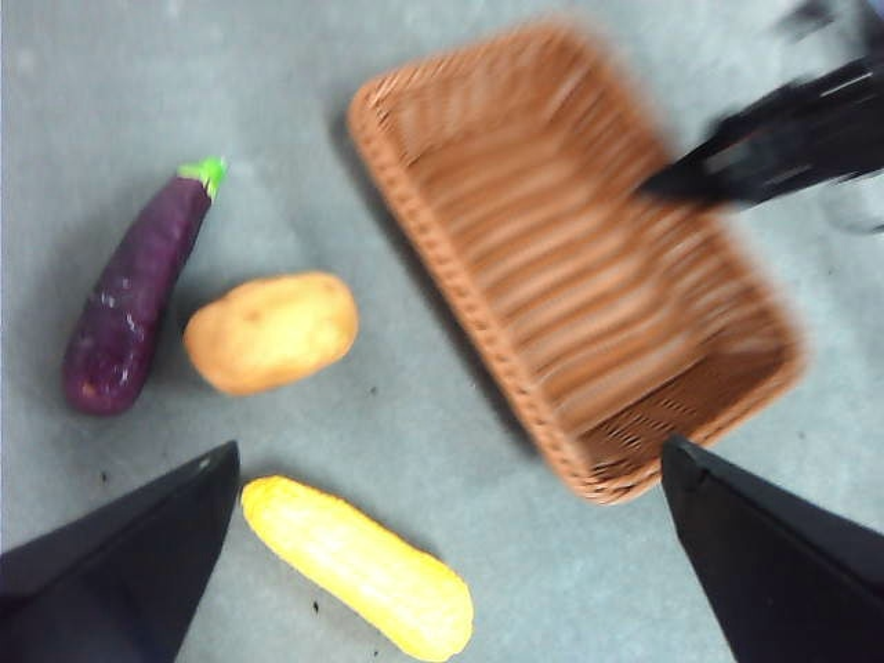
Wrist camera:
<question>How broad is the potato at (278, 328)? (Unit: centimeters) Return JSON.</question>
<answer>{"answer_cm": 5.6}</answer>
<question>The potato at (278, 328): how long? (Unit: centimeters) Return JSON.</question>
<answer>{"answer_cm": 9.1}</answer>
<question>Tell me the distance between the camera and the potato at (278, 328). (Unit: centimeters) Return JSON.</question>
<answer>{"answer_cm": 32.0}</answer>
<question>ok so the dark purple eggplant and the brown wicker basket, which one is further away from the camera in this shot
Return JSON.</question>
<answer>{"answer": "brown wicker basket"}</answer>
